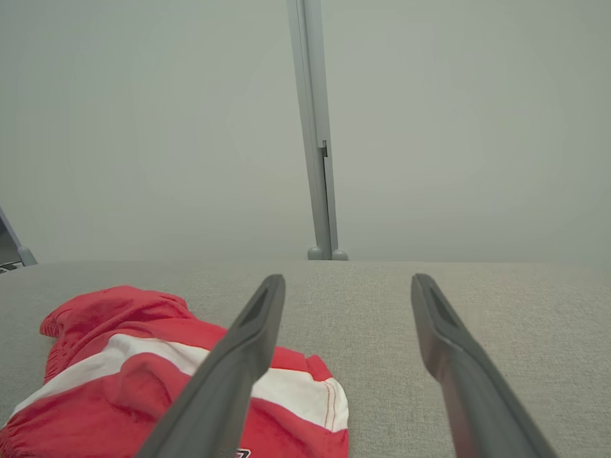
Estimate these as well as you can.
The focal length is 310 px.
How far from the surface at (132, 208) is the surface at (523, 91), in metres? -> Estimated: 0.959 m.
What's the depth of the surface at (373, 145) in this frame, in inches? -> 26.3 in from the camera.
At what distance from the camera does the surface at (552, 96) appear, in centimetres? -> Close to 53.6 cm.
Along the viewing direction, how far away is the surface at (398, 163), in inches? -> The surface at (398, 163) sits about 26.2 in away.
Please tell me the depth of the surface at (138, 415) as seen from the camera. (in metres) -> Its depth is about 0.239 m.
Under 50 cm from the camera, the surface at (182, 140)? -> No
